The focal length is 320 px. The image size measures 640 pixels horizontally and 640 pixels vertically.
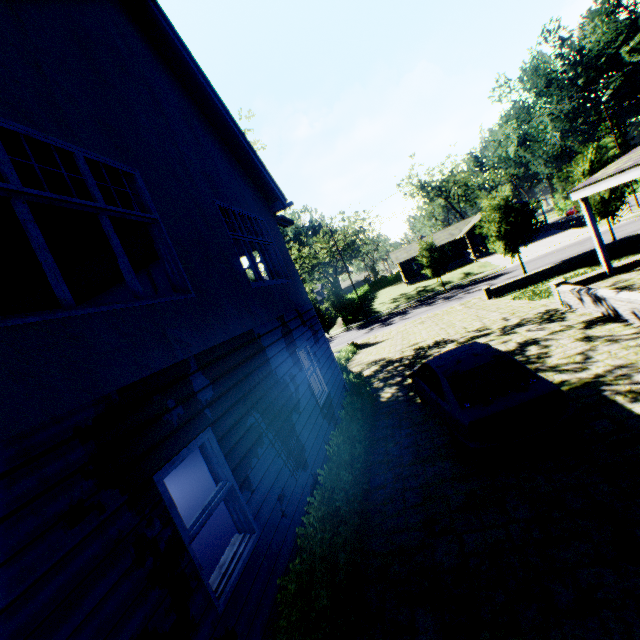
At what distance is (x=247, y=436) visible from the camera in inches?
190

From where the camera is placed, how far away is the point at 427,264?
34.5 meters

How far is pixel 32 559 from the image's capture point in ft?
7.04

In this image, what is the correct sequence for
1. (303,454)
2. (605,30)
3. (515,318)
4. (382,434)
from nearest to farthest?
1. (303,454)
2. (382,434)
3. (515,318)
4. (605,30)

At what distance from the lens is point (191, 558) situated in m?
3.22

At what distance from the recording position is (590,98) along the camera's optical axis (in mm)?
69500

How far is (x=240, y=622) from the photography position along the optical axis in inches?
137

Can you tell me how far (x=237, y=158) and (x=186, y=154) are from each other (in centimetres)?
307

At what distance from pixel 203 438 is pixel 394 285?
68.8 m

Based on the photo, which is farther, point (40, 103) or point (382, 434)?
point (382, 434)

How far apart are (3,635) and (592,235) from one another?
16.3 metres

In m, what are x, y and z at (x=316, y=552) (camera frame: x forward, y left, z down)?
(4.39, 0.05, 3.19)

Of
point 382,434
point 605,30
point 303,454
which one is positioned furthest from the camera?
point 605,30

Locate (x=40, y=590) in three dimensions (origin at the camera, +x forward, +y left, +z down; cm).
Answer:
(212, 186, 180)

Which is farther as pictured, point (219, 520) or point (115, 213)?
point (219, 520)

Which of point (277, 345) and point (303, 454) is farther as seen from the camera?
point (277, 345)

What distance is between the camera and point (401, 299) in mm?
43188

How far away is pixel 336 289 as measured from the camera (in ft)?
125

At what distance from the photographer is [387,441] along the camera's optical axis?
320 inches

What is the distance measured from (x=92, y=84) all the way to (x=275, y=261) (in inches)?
225

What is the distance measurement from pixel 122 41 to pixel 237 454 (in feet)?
24.6

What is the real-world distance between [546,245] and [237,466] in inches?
1724

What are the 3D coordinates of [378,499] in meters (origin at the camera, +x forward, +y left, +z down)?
(6.20, -1.13, 3.48)
